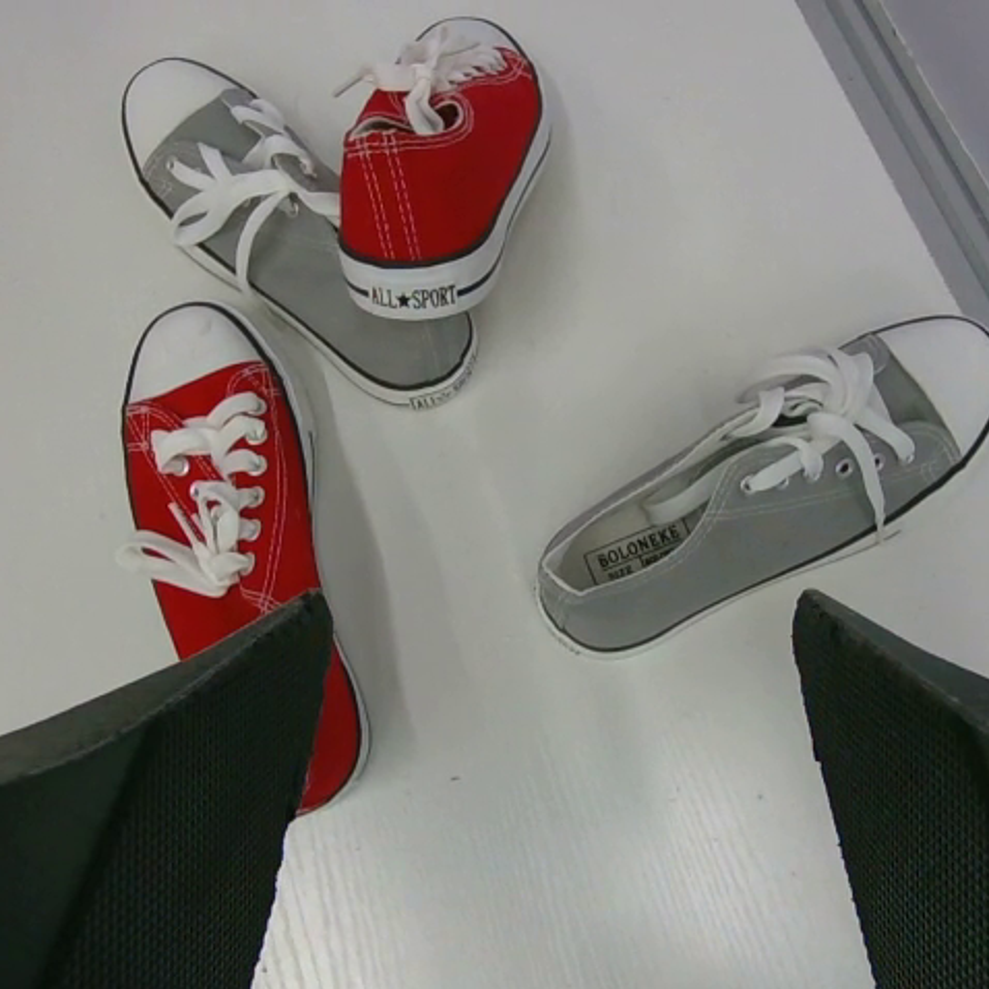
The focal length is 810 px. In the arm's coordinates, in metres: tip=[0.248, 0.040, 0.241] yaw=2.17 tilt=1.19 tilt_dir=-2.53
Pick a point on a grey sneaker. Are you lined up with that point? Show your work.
Grey sneaker: pixel (845, 443)
Spot straight below the gripper: (577, 707)
Offset right in the picture ≈ 0.112 m
Offset up in the picture ≈ 0.099 m
Picture right, in the arm's axes = (cos(yaw), sin(yaw)) = (cos(2.17), sin(2.17)) = (-0.564, 0.826)
Picture up, in the arm's axes = (-sin(yaw), cos(yaw)) = (-0.826, -0.564)
Move = offset right × picture right + offset up × picture up = 0.112 × (-0.564, 0.826) + 0.099 × (-0.826, -0.564) = (-0.145, 0.037) m
New position = tip + move = (0.248, 0.040) + (-0.145, 0.037) = (0.103, 0.077) m
Length of the move = √((-0.145)² + 0.037²) = 0.150 m
Lined up (within 0.02 m)? 0.150 ≥ 0.02, so no
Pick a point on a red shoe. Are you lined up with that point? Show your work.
Red shoe: pixel (214, 429)
Spot straight below the gripper: (577, 707)
Offset right in the picture ≈ -0.163 m
Offset up in the picture ≈ 0.120 m
Picture right, in the arm's axes = (cos(yaw), sin(yaw)) = (cos(2.17), sin(2.17)) = (-0.564, 0.826)
Picture up, in the arm's axes = (-sin(yaw), cos(yaw)) = (-0.826, -0.564)
Move = offset right × picture right + offset up × picture up = -0.163 × (-0.564, 0.826) + 0.120 × (-0.826, -0.564) = (-0.007, -0.202) m
New position = tip + move = (0.248, 0.040) + (-0.007, -0.202) = (0.241, -0.162) m
Length of the move = √((-0.007)² + (-0.202)²) = 0.202 m
Lined up (within 0.02 m)? 0.202 ≥ 0.02, so no
